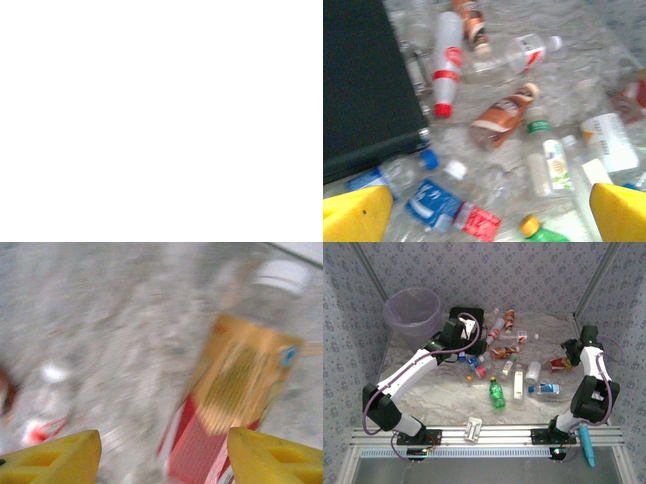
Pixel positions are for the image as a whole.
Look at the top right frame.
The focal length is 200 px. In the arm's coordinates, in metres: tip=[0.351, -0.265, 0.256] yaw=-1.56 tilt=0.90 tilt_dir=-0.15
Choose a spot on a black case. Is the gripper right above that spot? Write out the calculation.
Black case: pixel (363, 75)
Where the gripper would land: (459, 207)
Error right in the picture ~ -0.153 m
Error up in the picture ~ 0.174 m
Picture right, in the arm's axes = (cos(yaw), sin(yaw)) = (cos(-1.56), sin(-1.56)) = (0.011, -1.000)
Picture up, in the arm's axes = (-sin(yaw), cos(yaw)) = (1.000, 0.011)
Move = error right * picture right + error up * picture up = -0.153 * (0.011, -1.000) + 0.174 * (1.000, 0.011) = (0.172, 0.155) m
Target = tip + move = (0.351, -0.265) + (0.172, 0.155) = (0.523, -0.110) m
Length of the move = sqrt(0.172**2 + 0.155**2) = 0.232 m
Lined up (within 0.02 m)? 0.232 >= 0.02, so no
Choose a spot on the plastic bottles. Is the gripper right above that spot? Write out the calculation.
Plastic bottles: pixel (499, 118)
Where the gripper would land: (459, 207)
Error right in the picture ~ 0.052 m
Error up in the picture ~ 0.127 m
Picture right, in the arm's axes = (cos(yaw), sin(yaw)) = (cos(-1.56), sin(-1.56)) = (0.011, -1.000)
Picture up, in the arm's axes = (-sin(yaw), cos(yaw)) = (1.000, 0.011)
Move = error right * picture right + error up * picture up = 0.052 * (0.011, -1.000) + 0.127 * (1.000, 0.011) = (0.128, -0.051) m
Target = tip + move = (0.351, -0.265) + (0.128, -0.051) = (0.479, -0.316) m
Length of the move = sqrt(0.128**2 + (-0.051)**2) = 0.138 m
Lined up (within 0.02 m)? 0.138 >= 0.02, so no
